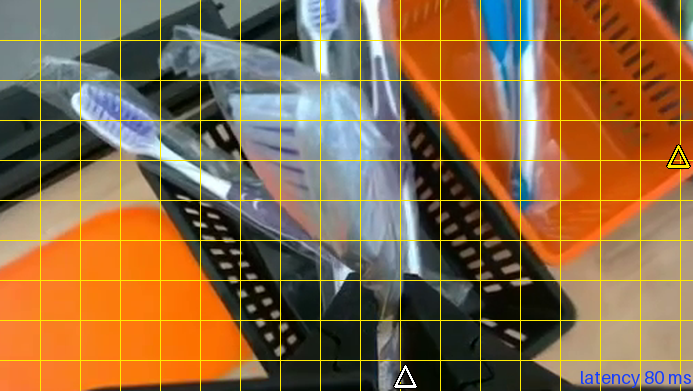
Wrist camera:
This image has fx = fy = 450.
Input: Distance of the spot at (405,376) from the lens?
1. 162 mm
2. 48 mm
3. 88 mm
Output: 3.
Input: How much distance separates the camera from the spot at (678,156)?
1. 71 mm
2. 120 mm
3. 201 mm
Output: 3.
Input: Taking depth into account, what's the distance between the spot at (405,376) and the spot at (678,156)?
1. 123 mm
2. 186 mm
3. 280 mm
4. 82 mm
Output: 2.
